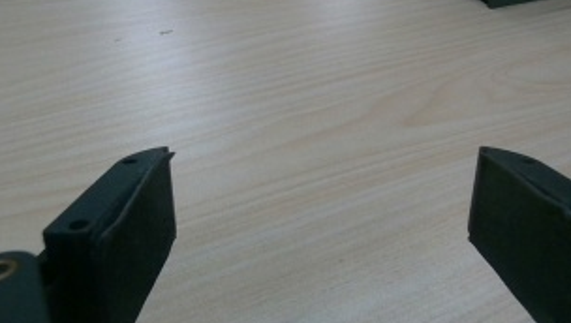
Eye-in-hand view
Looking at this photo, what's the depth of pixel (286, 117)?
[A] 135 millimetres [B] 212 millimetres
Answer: B
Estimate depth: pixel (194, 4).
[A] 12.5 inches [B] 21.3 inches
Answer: A
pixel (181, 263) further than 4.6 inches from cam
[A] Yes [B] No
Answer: A
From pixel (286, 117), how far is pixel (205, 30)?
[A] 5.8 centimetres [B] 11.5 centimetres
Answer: B
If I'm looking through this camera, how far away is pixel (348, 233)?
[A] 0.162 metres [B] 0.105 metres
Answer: A
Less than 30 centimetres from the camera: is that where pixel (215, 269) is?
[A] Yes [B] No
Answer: A
